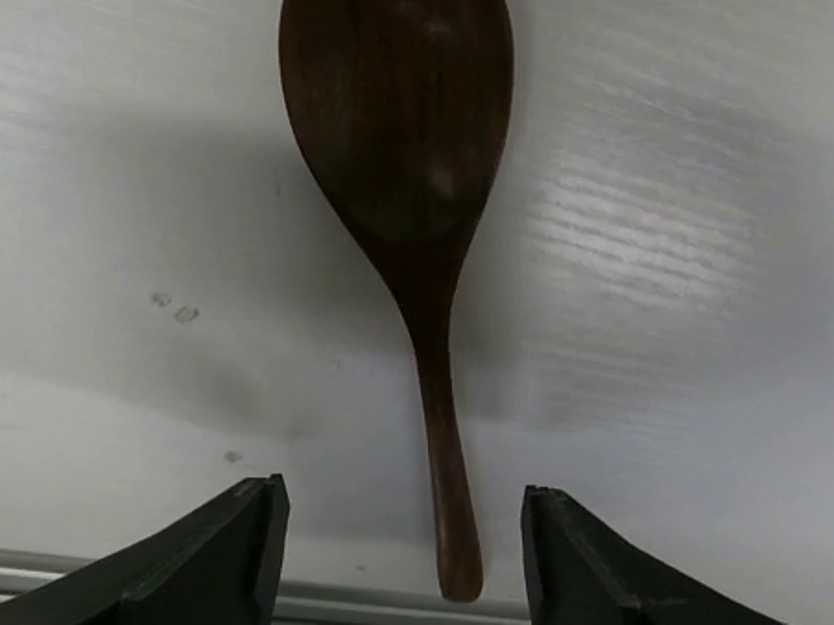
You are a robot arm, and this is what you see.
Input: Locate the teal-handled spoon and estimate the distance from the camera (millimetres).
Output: Not in this picture
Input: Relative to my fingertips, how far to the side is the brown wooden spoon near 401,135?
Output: Right 2 millimetres
